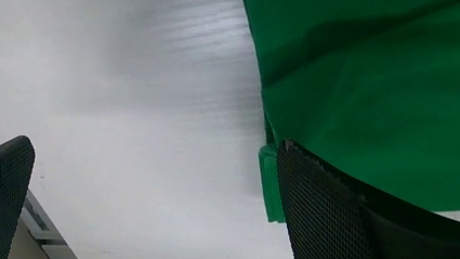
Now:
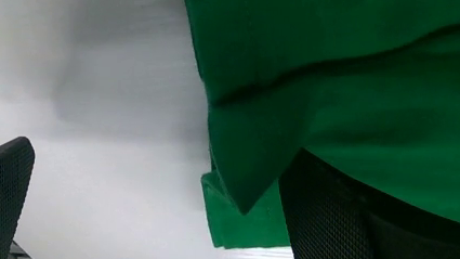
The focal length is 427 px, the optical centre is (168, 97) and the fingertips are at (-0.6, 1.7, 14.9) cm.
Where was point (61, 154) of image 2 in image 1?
[93, 125]
